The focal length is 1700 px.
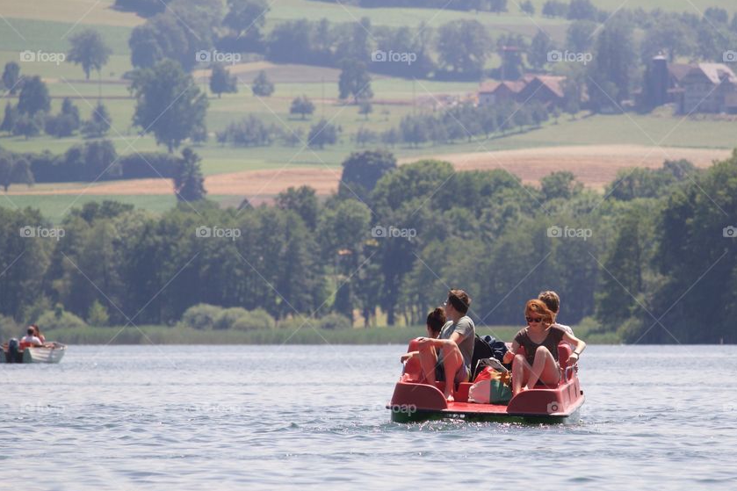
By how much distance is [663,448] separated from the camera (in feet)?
94.3

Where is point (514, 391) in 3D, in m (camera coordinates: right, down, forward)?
(2.55, 2.55, 29.75)

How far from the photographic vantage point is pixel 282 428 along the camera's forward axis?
33.6 m

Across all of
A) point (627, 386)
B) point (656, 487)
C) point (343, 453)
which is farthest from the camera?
point (627, 386)

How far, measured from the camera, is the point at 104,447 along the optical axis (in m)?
29.7

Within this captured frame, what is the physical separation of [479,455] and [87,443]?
756 cm

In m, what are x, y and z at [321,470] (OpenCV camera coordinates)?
(-0.71, 3.41, 25.79)

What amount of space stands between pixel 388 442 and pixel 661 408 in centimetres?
1211

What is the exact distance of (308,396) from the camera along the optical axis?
154ft

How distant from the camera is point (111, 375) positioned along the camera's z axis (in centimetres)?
6778

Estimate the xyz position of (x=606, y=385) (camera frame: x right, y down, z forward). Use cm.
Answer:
(758, 445, 5420)

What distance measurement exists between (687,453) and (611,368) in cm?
4448

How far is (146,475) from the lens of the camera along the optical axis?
2522 centimetres

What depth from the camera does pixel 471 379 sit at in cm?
3122

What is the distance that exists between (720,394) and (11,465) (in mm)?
25262

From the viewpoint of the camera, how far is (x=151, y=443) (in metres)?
30.5

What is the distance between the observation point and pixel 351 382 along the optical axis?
2272 inches

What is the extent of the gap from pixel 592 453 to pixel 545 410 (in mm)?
2193

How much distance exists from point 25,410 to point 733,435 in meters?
17.2

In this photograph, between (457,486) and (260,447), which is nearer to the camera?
(457,486)

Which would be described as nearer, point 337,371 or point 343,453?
point 343,453

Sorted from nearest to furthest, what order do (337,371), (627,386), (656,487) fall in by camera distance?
(656,487) → (627,386) → (337,371)

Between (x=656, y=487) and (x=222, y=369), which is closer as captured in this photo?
(x=656, y=487)
